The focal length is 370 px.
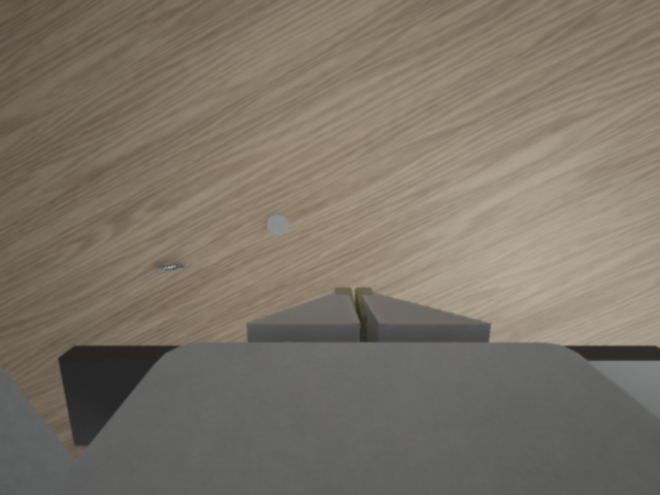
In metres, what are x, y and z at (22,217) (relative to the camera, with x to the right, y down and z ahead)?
(-0.308, -0.030, 0.370)

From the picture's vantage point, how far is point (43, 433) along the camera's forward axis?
1.32 meters

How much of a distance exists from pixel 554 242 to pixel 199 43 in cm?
38.6

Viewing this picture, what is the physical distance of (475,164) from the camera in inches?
13.85

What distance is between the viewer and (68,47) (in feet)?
1.09

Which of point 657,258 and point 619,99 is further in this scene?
point 657,258

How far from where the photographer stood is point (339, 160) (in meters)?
0.35

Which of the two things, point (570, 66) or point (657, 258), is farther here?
point (657, 258)

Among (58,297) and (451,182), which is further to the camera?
(58,297)

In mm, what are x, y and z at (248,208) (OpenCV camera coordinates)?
(-81, -38, 365)

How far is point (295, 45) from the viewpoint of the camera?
12.94 inches

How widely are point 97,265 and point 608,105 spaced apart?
1.700ft

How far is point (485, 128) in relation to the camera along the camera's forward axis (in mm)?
344

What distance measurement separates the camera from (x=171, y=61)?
0.33 meters

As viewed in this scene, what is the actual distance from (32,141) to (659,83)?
1.909 feet

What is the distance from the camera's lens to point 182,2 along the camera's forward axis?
1.054 feet

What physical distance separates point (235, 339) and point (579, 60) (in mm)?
425
